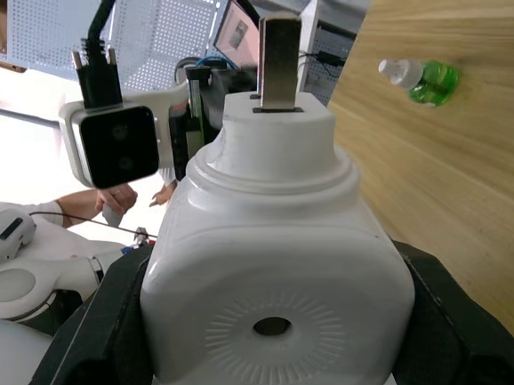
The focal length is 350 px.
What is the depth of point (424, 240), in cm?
36.1
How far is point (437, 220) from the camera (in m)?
0.353
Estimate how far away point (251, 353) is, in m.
0.077
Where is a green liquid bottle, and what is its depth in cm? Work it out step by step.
Pixel: (428, 82)
Edges: (392, 81), (456, 84)
Apparent size = √((456 − 392)² + (84 − 81)²) = 64 px
Real size ≈ 6.7 cm
Depth = focal length × real size ÷ apparent size = 350 × 6.7 ÷ 64 = 36.6 cm
